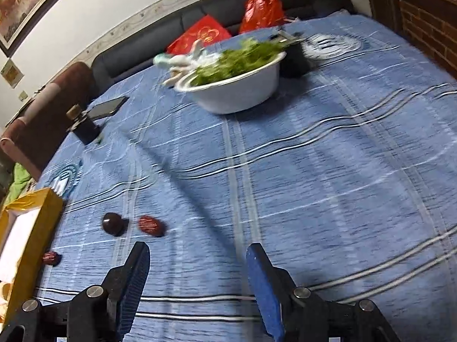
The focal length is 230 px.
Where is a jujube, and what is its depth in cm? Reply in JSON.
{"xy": [150, 225], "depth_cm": 22.3}
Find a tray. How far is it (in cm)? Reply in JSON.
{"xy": [44, 213], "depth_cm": 31.9}
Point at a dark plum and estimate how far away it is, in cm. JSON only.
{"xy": [113, 222], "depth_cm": 24.8}
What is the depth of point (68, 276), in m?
0.250
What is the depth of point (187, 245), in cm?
20.2
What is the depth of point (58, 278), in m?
0.256
